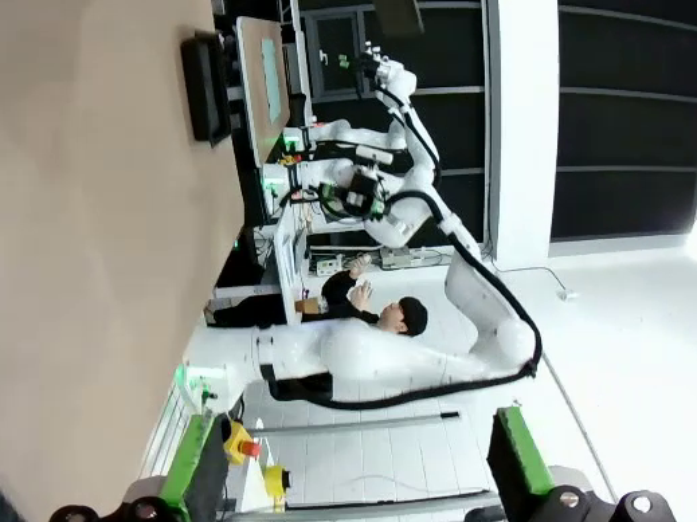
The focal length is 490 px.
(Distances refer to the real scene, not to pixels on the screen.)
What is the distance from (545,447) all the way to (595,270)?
2556 mm

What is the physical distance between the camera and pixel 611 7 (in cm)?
398.7

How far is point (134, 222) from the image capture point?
1.638 ft

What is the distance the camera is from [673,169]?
4.809m

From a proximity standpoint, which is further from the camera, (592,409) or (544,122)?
(544,122)

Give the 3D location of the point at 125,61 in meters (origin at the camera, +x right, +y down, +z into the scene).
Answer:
(-0.250, -0.226, 0.476)

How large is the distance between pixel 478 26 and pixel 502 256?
2449 mm

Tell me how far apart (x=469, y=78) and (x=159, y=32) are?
444.8 centimetres

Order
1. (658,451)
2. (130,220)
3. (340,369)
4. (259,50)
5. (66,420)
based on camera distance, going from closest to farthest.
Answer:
(66,420) → (130,220) → (340,369) → (259,50) → (658,451)

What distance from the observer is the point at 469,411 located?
346.3cm

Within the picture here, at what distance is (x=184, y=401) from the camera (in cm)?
89.6

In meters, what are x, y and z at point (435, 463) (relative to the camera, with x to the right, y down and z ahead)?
(0.595, 1.384, 3.095)

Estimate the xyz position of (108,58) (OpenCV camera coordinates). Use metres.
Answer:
(-0.249, -0.212, 0.432)

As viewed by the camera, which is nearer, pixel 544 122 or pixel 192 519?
pixel 192 519

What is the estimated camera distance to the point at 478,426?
10.935 feet

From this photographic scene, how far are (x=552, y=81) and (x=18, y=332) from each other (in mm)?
4916

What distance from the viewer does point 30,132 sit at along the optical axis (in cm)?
30.6

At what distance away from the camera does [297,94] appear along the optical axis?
381.8cm

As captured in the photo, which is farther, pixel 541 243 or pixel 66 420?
pixel 541 243

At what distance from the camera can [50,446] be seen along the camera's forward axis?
0.964 ft

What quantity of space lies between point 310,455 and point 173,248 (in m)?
2.969

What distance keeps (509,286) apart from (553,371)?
1363 mm

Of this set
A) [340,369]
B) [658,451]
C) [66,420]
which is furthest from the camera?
[658,451]
